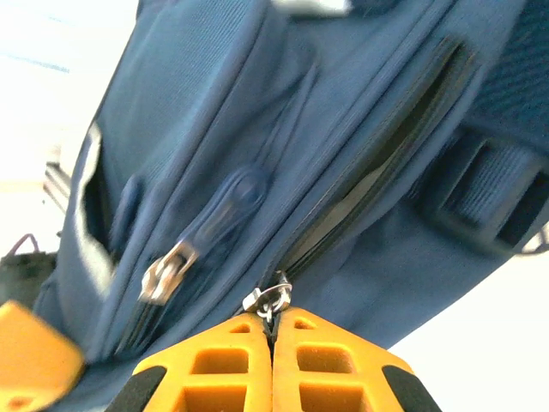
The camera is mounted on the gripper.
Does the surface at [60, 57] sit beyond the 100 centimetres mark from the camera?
No
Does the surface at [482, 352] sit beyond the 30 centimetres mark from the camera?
No
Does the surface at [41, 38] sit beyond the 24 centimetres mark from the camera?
Yes
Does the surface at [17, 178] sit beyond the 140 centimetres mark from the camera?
No
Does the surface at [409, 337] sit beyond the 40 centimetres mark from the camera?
No
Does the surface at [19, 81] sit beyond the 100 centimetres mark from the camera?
No
